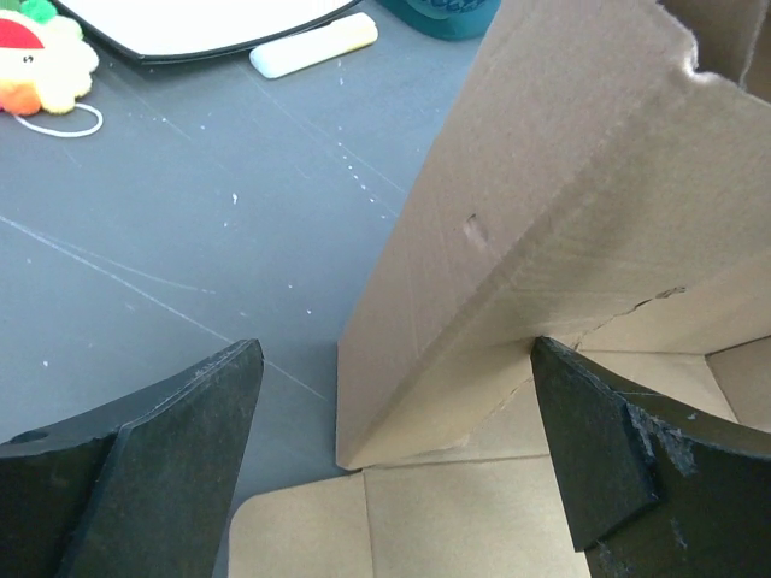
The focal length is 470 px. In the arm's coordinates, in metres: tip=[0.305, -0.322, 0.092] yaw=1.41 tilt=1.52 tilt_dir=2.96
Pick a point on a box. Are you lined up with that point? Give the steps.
Box: pixel (587, 210)
Where the gripper would land, going straight down: (394, 350)
Gap right in the image ≈ 0.008 m
Gap up in the image ≈ -0.013 m (measured in the arm's xy plane; from this camera angle, the point appears above the landing spot)
Image right, in the arm's axes = (cos(yaw), sin(yaw)) = (cos(1.41), sin(1.41)) = (0.160, 0.987)
Image up, in the arm's axes = (-sin(yaw), cos(yaw)) = (-0.987, 0.160)
Move = gap right × image right + gap up × image up = 0.008 × (0.160, 0.987) + (-0.013) × (-0.987, 0.160) = (0.014, 0.006) m
New position = tip + move = (0.305, -0.322) + (0.014, 0.006) = (0.319, -0.316) m
Length of the move = √(0.014² + 0.006²) = 0.015 m
Lined up (within 0.02 m)? 0.015 < 0.02, so yes
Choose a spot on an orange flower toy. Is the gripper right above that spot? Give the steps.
Orange flower toy: pixel (46, 60)
Where the gripper would land, going straight down: (394, 350)
Gap right in the image ≈ -0.172 m
Gap up in the image ≈ 0.159 m
Image right, in the arm's axes = (cos(yaw), sin(yaw)) = (cos(1.41), sin(1.41)) = (0.160, 0.987)
Image up, in the arm's axes = (-sin(yaw), cos(yaw)) = (-0.987, 0.160)
Move = gap right × image right + gap up × image up = -0.172 × (0.160, 0.987) + 0.159 × (-0.987, 0.160) = (-0.184, -0.144) m
New position = tip + move = (0.305, -0.322) + (-0.184, -0.144) = (0.121, -0.466) m
Length of the move = √((-0.184)² + (-0.144)²) = 0.234 m
Lined up (within 0.02 m)? 0.234 ≥ 0.02, so no
